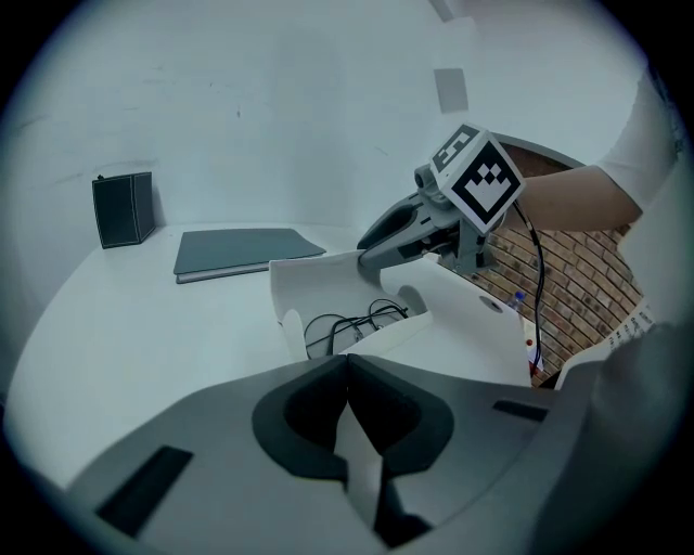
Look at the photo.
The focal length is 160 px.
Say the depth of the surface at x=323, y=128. 0.368 meters
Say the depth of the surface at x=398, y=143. 0.556 meters
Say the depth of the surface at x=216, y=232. 0.254 meters
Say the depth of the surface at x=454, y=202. 0.114 meters
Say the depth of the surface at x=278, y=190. 0.393 meters
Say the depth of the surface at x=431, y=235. 0.159 meters
